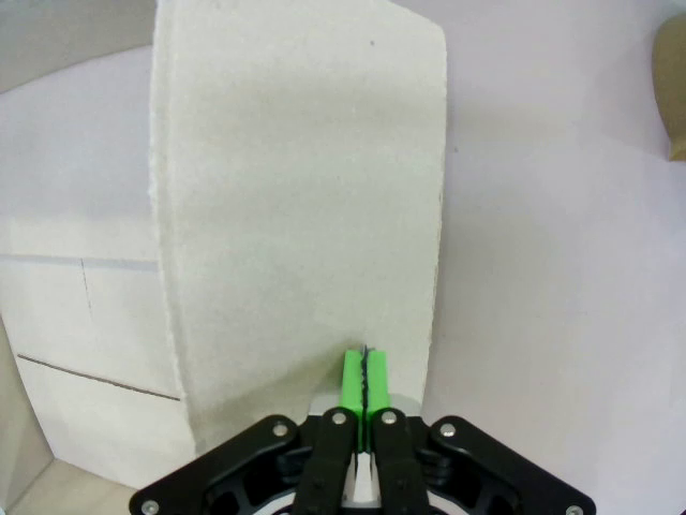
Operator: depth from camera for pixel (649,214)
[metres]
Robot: about 0.17 m
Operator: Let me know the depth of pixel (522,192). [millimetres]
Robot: about 177 mm
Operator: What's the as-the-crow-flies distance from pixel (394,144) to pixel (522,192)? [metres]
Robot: about 0.08 m
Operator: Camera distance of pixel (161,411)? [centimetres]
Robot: about 25 cm
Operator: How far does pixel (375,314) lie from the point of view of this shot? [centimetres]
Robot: about 15 cm
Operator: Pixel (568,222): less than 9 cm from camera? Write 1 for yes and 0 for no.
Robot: 0
